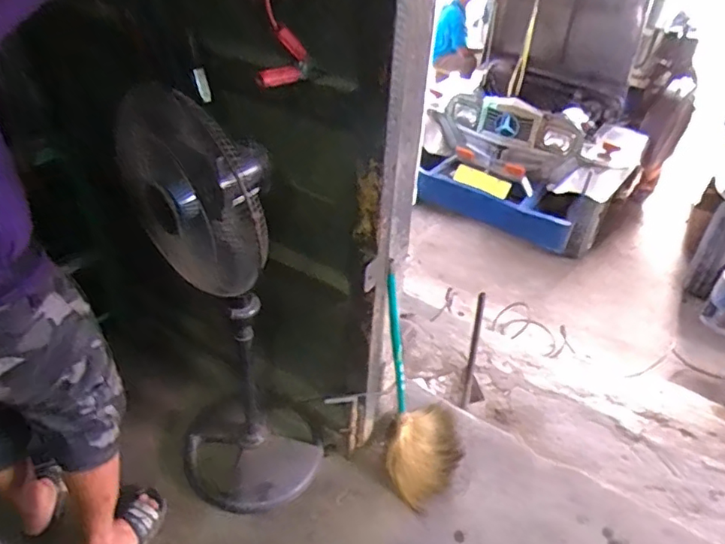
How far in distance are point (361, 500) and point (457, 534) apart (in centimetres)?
28.2

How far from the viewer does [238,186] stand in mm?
1086

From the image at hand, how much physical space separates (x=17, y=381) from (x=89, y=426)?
26.5 centimetres

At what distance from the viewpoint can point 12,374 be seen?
1005 mm

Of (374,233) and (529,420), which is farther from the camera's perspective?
(529,420)

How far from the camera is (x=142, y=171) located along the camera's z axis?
100.1 cm

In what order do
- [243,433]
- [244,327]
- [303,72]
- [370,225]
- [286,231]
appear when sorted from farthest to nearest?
[243,433] → [286,231] → [244,327] → [370,225] → [303,72]

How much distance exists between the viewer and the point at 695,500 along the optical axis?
79.22 inches

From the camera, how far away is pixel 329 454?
1.751 m

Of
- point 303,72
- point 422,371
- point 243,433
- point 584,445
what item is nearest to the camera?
point 303,72

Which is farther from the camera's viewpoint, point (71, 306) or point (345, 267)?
point (345, 267)

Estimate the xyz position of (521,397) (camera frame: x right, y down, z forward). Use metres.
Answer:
(0.650, 0.513, 2.311)

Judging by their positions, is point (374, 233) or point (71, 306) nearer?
point (71, 306)

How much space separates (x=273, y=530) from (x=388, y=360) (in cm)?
56.7

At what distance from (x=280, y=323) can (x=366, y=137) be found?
624 mm

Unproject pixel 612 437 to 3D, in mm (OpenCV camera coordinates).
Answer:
(972, 644, 2191)

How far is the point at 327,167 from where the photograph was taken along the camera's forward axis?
1468mm

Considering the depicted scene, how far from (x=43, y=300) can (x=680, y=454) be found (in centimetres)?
219.3

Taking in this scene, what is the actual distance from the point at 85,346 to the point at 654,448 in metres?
2.034

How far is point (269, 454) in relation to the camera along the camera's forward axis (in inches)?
66.33

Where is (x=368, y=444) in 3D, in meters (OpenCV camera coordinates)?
(0.019, 0.544, 1.777)

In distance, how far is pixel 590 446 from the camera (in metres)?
2.129

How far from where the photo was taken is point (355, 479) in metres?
1.674
